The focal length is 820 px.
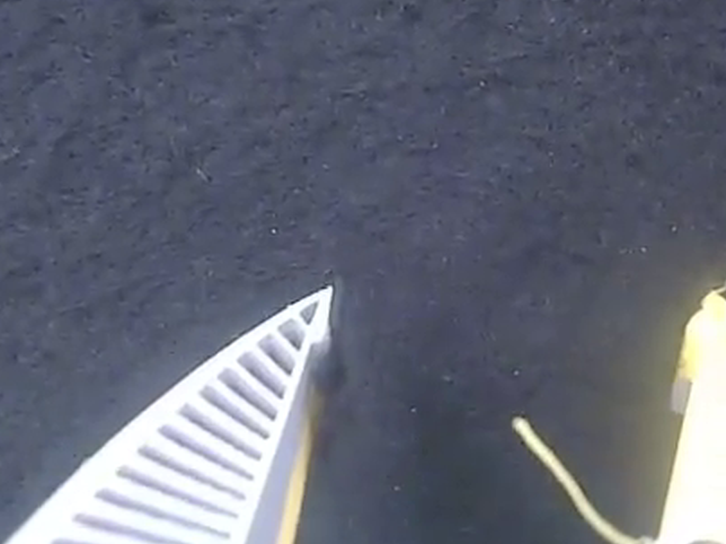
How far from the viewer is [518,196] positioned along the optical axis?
188 mm

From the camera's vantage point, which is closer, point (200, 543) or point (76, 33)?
point (200, 543)

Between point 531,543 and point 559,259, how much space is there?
0.202ft

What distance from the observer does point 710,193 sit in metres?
0.195

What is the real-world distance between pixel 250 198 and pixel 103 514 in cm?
10.0

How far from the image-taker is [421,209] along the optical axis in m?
0.185

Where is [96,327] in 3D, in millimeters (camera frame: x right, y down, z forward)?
(-54, 11, 173)

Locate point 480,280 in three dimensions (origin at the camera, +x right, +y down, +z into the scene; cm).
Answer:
(2.7, 0.2, 18.4)

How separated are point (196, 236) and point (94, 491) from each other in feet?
0.299

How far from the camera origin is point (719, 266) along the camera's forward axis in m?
0.192

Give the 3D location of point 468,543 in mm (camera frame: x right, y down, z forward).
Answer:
(22, 56, 175)

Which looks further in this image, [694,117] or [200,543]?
[694,117]

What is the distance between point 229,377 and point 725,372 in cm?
6.6

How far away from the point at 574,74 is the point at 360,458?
104 mm

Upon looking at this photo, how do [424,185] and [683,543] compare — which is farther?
[424,185]

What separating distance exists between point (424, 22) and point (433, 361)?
8.1cm

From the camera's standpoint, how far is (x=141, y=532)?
88 mm

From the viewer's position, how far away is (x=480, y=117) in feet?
0.625

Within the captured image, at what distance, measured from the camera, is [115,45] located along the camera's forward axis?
0.599ft

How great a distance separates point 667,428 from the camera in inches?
7.22

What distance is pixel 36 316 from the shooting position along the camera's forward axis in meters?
0.172
